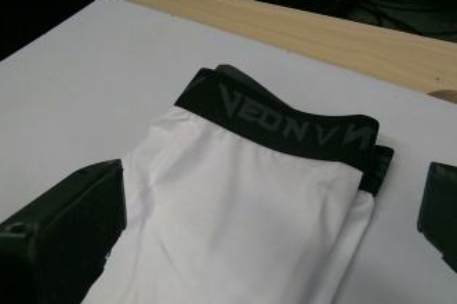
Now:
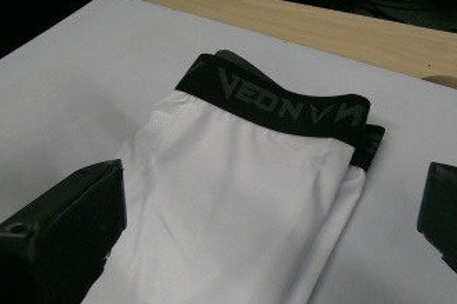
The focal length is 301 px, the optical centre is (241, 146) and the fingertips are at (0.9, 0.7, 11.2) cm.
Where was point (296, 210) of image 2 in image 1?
[303, 238]
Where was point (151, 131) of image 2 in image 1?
[149, 149]
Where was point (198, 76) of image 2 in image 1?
[198, 92]
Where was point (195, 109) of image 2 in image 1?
[195, 128]
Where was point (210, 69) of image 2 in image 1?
[211, 85]
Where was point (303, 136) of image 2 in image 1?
[308, 158]
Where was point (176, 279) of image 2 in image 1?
out of view
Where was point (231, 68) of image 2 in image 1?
[233, 84]
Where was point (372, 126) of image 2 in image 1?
[380, 147]
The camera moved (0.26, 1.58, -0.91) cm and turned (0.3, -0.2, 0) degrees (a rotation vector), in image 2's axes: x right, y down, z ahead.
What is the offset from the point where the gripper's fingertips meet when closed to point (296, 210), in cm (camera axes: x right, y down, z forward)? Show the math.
Same point in image 1: (303, 238)
Lens distortion: small
With the camera's turn undone = (303, 238) rotated by (-0.3, 0.2, 0) degrees = (304, 240)
Shift in y = 240 − 210 = 30 px
Pixels from centre = 240 − 146 = 94 px
Depth = (focal length × move down − pixels from centre × move ahead) ÷ shift = (301 × 1.58 − 94 × (-0.91)) ÷ 30 = (475.58 − (-85.54)) ÷ 30 = 561.12 ÷ 30 = 18.7 cm
Right of the camera = (x − centre x) × depth ÷ focal length = (296 − 241) × 18.7 ÷ 301 = 3.4 cm
Down from the camera = (y − centre y) × depth ÷ focal length = (210 − 146) × 18.7 ÷ 301 = 4.0 cm
From the fingertips = (right, down, depth) − fingertips = (3.4, 4.0, 18.7) − (0.9, 0.7, 11.2) = (2.5, 3.3, 7.5) cm
Between the fingers? no
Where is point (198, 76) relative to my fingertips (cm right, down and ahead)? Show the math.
Same point in image 1: (198, 92)
Lens distortion: small
With the camera's turn undone = (198, 92) rotated by (-0.3, 0.2, 0) degrees = (199, 94)
Shift in y = 94 − 76 = 18 px
Pixels from centre = 94 − 146 = -52 px
Depth = (focal length × move down − pixels from centre × move ahead) ÷ shift = (301 × 1.58 − (-52) × (-0.91)) ÷ 18 = (475.58 − 47.32) ÷ 18 = 428.26 ÷ 18 = 23.8 cm
Right of the camera = (x − centre x) × depth ÷ focal length = (198 − 241) × 23.8 ÷ 301 = -3.4 cm
Down from the camera = (y − centre y) × depth ÷ focal length = (76 − 146) × 23.8 ÷ 301 = -5.5 cm
From the fingertips = (right, down, depth) − fingertips = (-3.4, -5.5, 23.8) − (0.9, 0.7, 11.2) = (-4.3, -6.2, 12.6) cm
Between the fingers? no
